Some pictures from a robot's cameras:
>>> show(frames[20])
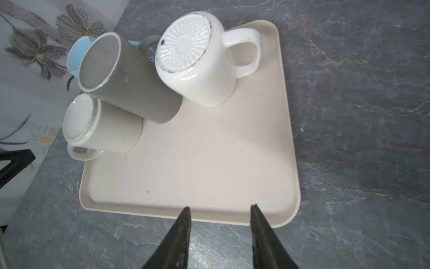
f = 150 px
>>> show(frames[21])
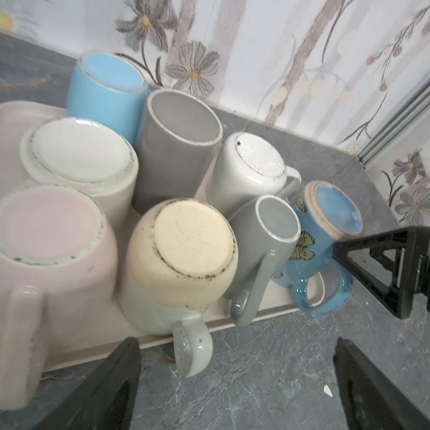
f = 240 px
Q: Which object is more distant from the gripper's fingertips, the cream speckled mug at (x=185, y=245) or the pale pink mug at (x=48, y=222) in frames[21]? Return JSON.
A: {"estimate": "pale pink mug"}
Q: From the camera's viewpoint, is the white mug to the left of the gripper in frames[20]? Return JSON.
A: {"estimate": true}
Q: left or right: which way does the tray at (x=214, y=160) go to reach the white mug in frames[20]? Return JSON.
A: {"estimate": "left"}
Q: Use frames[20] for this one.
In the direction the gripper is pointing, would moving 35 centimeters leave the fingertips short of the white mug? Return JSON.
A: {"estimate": false}
